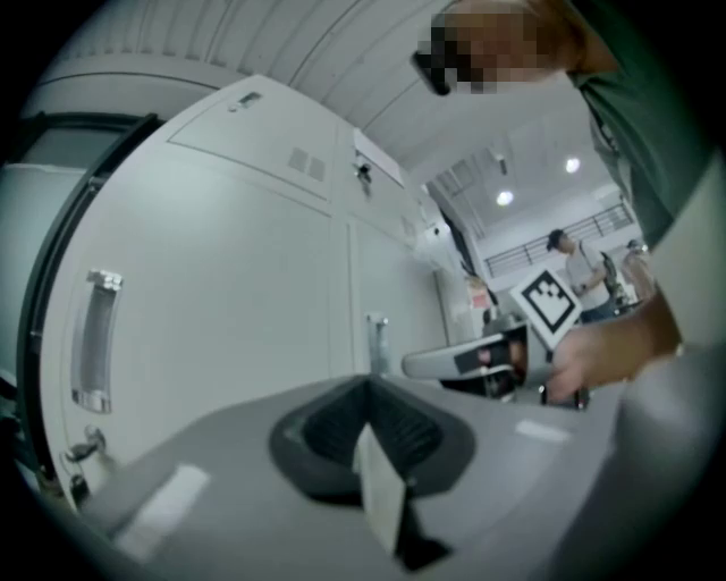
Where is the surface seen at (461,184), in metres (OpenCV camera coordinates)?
(2.449, -2.688, 3.574)

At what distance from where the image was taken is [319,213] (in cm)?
23.0

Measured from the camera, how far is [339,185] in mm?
283

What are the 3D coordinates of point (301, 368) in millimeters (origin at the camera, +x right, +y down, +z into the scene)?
(-64, 79, 158)

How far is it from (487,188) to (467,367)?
18.338 ft

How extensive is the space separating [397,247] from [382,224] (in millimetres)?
59

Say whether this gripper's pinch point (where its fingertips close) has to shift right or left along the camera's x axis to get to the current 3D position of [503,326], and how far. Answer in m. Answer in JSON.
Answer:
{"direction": "right", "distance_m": 0.140}

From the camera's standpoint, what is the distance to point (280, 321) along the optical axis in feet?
0.52

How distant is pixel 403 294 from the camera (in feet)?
1.04

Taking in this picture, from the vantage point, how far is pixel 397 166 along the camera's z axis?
55.8cm

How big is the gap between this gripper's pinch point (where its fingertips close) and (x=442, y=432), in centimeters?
6.7

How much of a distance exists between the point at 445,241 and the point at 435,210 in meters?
0.17

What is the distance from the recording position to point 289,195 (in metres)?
0.20

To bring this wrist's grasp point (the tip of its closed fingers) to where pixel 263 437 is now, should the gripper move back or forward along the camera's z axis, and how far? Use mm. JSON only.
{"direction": "back", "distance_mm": 69}

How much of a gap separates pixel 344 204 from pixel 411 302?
220mm

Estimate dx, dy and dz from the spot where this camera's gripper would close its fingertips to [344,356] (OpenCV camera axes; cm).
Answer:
(-3.2, 2.6, 8.6)

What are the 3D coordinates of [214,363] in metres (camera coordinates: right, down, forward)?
(-0.123, 0.060, 0.108)

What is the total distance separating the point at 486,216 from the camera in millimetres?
4445

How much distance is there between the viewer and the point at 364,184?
34.4cm

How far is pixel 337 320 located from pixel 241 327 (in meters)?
0.11

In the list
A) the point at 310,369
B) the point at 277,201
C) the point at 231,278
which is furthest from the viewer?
the point at 277,201

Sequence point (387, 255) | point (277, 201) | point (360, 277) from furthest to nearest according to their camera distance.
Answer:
point (387, 255) → point (360, 277) → point (277, 201)

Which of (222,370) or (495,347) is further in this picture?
(495,347)

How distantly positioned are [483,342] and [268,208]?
0.28 m

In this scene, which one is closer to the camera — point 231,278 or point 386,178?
point 231,278

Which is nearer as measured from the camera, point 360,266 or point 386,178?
point 360,266

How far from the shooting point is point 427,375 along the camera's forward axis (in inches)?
6.13
